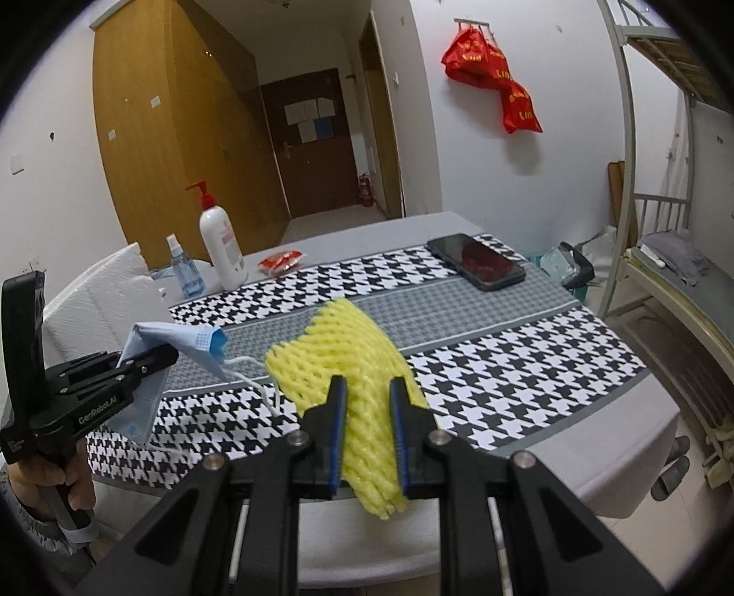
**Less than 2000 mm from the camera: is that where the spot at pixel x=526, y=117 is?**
yes

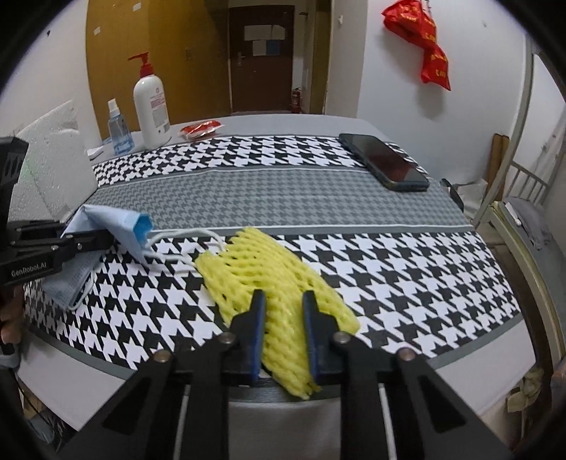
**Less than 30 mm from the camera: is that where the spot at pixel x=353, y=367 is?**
no

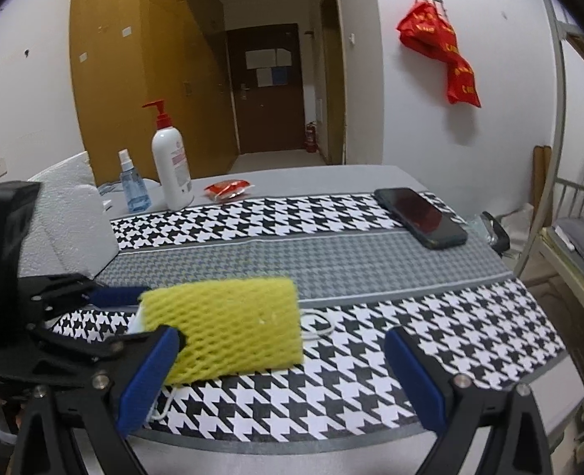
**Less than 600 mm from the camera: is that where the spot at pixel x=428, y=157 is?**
no

